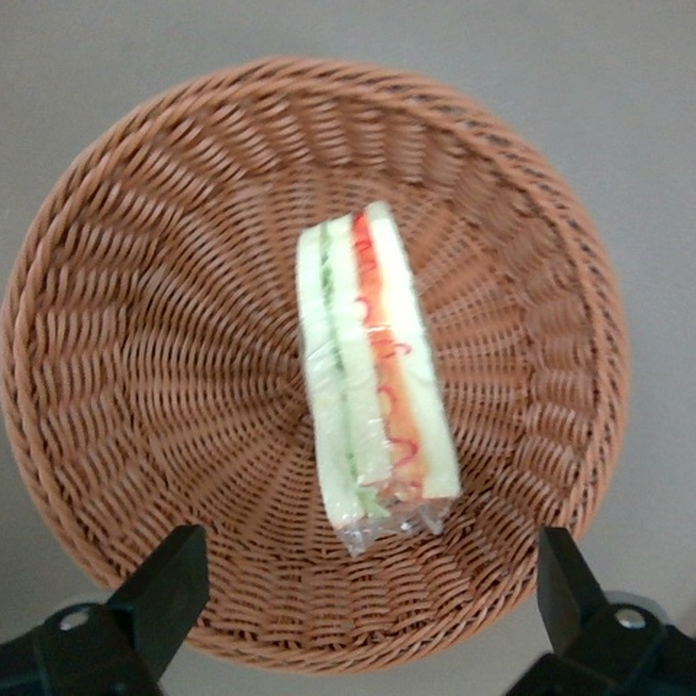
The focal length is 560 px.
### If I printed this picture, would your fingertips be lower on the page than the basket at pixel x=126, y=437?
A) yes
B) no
A

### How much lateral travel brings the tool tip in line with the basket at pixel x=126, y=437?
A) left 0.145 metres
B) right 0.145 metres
A

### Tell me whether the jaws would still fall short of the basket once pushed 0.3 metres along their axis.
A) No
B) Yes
A

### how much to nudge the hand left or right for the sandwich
left 0.005 metres

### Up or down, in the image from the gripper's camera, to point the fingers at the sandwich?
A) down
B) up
B

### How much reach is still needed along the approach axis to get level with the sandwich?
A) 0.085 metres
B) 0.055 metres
B

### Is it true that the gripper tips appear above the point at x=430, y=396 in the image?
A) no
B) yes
A

